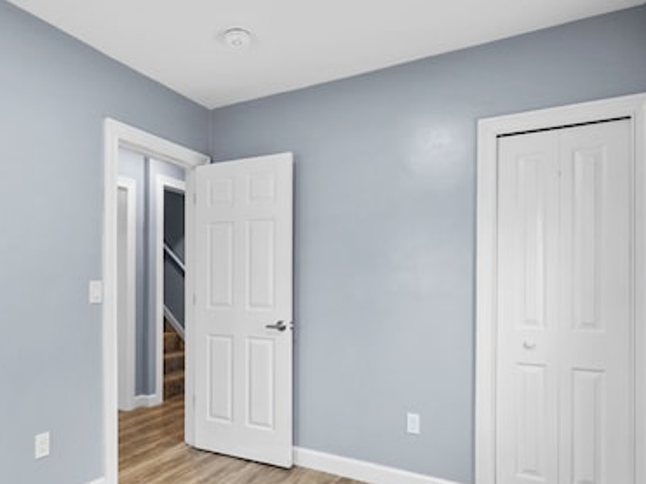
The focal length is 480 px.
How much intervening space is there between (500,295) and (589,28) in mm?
1388

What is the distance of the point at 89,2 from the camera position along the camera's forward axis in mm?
2232

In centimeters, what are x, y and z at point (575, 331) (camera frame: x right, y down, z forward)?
(123, 45, 251)

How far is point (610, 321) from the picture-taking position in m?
2.45

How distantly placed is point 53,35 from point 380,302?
7.68 ft

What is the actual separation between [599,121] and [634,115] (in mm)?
137

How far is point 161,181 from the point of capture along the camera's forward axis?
177 inches

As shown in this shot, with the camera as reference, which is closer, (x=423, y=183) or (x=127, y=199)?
(x=423, y=183)

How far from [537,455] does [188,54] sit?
2.89 meters

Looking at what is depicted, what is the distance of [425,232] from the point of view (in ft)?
9.48

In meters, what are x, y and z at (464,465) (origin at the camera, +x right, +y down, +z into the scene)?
(0.76, 1.24, 2.73)

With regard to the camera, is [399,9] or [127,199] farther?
[127,199]

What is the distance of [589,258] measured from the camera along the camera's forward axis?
2.50 metres

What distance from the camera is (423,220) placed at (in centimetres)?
290

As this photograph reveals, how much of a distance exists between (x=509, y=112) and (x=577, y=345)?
1.25 metres

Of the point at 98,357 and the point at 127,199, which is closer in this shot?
the point at 98,357

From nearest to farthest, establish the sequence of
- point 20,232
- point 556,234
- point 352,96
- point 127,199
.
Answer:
point 20,232 → point 556,234 → point 352,96 → point 127,199

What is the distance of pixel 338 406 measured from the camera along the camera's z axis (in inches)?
121

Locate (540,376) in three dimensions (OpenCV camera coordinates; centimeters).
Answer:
(109, 69, 258)

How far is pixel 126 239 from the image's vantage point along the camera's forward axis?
167 inches

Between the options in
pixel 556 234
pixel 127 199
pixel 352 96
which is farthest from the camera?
pixel 127 199

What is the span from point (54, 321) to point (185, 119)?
171cm

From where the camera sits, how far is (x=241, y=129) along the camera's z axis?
11.6 ft
